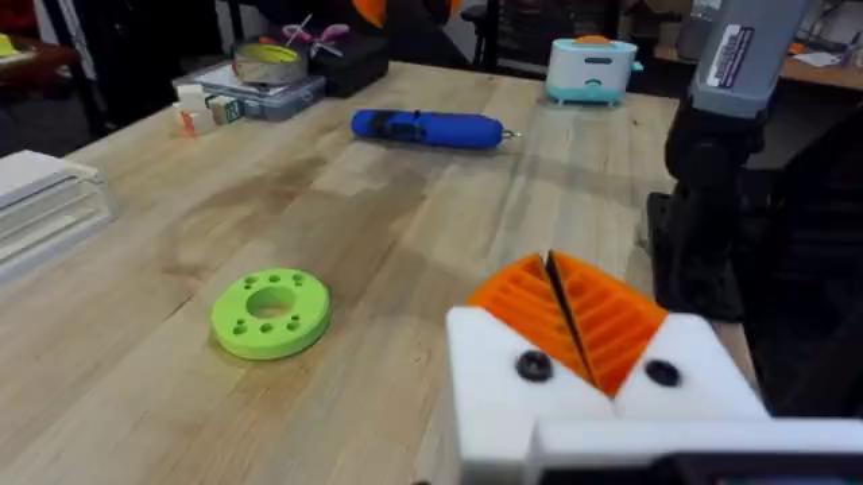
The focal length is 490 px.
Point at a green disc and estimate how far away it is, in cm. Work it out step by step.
Position in the image: (271, 310)
Opposite edges: (212, 313), (328, 313)
Span in pixels = 328 - 212 = 116 px
Actual span ≈ 8.7 cm
Depth = focal length * actual span / span in pixels = 490 * 8.7 / 116 = 36.8 cm
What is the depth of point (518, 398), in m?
0.105
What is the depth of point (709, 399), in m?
0.106
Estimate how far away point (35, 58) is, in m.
1.224
